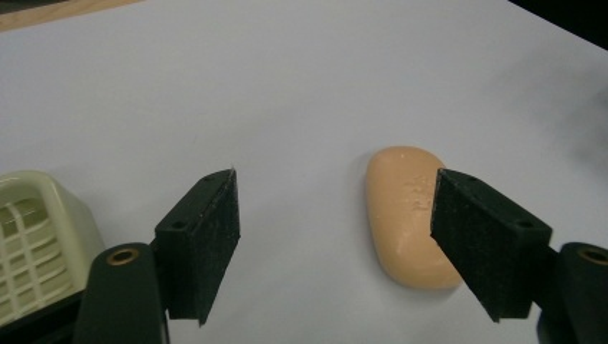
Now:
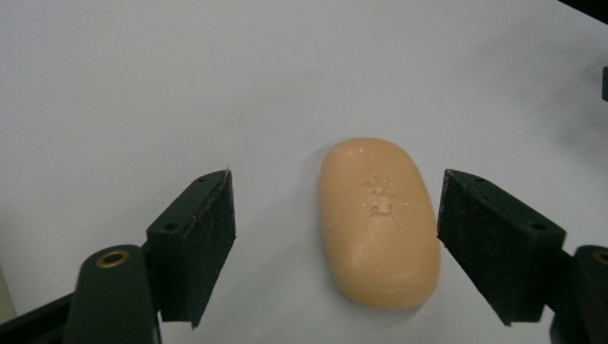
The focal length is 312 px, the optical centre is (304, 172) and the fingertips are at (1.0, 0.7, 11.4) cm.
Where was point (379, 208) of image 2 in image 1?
[420, 203]
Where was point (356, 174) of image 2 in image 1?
[398, 175]
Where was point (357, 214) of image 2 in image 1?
[402, 208]
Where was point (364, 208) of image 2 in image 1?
[407, 203]
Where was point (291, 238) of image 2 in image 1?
[341, 229]
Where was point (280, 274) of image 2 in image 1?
[333, 258]
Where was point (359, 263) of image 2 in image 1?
[404, 248]
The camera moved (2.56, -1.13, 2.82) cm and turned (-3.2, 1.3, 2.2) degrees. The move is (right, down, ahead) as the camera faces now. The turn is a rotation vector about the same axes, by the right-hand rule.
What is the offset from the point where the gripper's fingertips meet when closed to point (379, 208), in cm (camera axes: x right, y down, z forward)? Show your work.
Same point in image 1: (420, 203)
Lens distortion: small
With the camera's turn undone = (420, 203) rotated by (3.2, -1.3, -2.2) degrees = (412, 181)
Disparity in x = 412 - 379 = 33 px
Pixels from centre = 412 - 304 = 108 px
Depth = (focal length * move right - pixels from centre * move ahead) / disparity = (312 * 2.56 - 108 * 2.82) / 33 = (798.72 - 304.56) / 33 = 494.16 / 33 = 15.0 cm
Right of the camera = (x - centre x) * depth / focal length = (379 - 304) * 15.0 / 312 = 3.6 cm
Down from the camera = (y - centre y) * depth / focal length = (208 - 172) * 15.0 / 312 = 1.7 cm
From the fingertips = (right, down, depth) - fingertips = (3.6, 1.7, 15.0) - (1.0, 0.7, 11.4) = (2.6, 1.0, 3.6) cm
Is that point where the fingertips would close? no
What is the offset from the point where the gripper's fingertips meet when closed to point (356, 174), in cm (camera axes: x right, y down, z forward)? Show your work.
Same point in image 1: (398, 175)
Lens distortion: small
With the camera's turn undone = (398, 175) rotated by (3.2, -1.3, -2.2) degrees = (390, 154)
Disparity in x = 390 - 356 = 34 px
Pixels from centre = 390 - 304 = 86 px
Depth = (focal length * move right - pixels from centre * move ahead) / disparity = (312 * 2.56 - 86 * 2.82) / 34 = (798.72 - 242.52) / 34 = 556.2 / 34 = 16.4 cm
Right of the camera = (x - centre x) * depth / focal length = (356 - 304) * 16.4 / 312 = 2.7 cm
Down from the camera = (y - centre y) * depth / focal length = (174 - 172) * 16.4 / 312 = 0.1 cm
From the fingertips = (right, down, depth) - fingertips = (2.7, 0.1, 16.4) - (1.0, 0.7, 11.4) = (1.7, -0.6, 5.0) cm
Is that point where the fingertips would close? no
